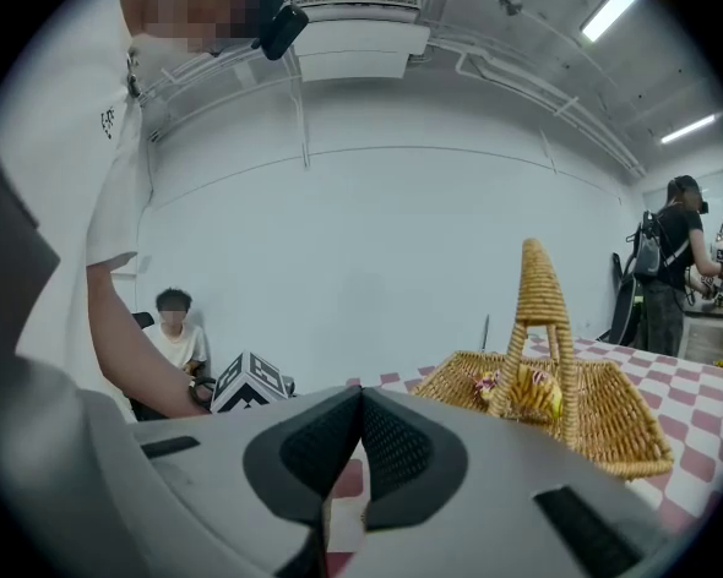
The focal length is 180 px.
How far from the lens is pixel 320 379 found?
1217mm

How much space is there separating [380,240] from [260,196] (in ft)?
3.102

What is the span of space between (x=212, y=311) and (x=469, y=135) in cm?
262.1

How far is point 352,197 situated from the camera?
1199 millimetres

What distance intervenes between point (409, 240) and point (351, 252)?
0.408 metres

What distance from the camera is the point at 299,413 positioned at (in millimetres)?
73

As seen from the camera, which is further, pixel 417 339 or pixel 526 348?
pixel 417 339

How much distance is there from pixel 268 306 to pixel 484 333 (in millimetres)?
1589

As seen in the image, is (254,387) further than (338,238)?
No

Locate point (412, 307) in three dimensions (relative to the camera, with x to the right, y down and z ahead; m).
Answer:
(0.344, 0.129, 1.218)

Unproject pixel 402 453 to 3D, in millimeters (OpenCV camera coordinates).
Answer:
(17, 71, 62)

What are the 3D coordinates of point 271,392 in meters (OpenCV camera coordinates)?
(-0.094, 0.108, 0.168)

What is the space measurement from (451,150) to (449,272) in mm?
1041

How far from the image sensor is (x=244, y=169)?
118.3 cm

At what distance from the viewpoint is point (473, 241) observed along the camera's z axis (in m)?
1.224

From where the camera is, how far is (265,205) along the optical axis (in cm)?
119.0

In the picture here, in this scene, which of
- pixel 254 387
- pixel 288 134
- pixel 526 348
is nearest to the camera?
pixel 254 387

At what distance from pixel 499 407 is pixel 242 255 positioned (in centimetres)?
148.9

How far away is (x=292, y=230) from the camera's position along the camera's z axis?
1195 mm

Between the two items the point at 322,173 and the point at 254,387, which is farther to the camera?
the point at 322,173

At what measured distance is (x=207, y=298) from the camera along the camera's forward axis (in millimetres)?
1189

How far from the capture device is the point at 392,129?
120.1 cm

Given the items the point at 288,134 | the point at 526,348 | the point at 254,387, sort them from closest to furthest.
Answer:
the point at 254,387 < the point at 526,348 < the point at 288,134
